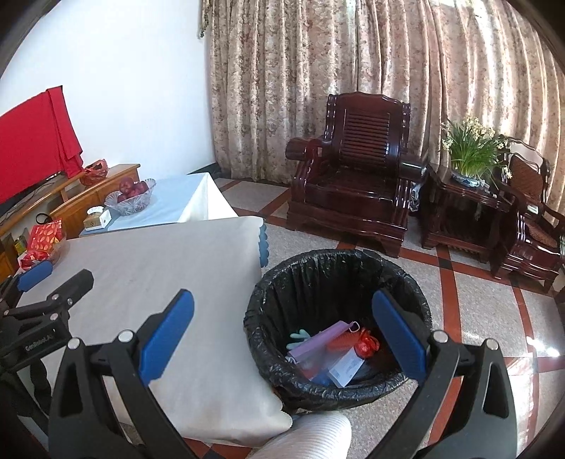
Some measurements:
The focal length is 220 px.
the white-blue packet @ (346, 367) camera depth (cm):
41.8
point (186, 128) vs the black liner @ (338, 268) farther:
point (186, 128)
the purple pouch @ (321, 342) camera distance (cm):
45.0
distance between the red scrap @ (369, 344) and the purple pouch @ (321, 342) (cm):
12.7
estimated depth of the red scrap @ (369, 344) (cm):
45.4
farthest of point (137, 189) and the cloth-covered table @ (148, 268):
point (137, 189)
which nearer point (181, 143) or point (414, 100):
point (414, 100)
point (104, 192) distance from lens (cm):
113.4
